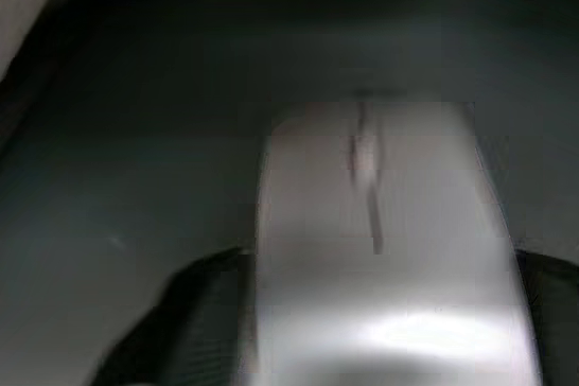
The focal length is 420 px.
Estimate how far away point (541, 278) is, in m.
0.09
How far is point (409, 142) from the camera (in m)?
0.10
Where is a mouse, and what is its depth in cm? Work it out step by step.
Location: (399, 361)
Edge pixels: (255, 297), (519, 282)
Apparent size = √((519 - 255)² + (297 - 282)²) = 264 px
Actual size ≈ 5.3 cm
Distance = focal length × actual size / apparent size = 420 × 5.3 / 264 = 8.4 cm
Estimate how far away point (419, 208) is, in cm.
9.3
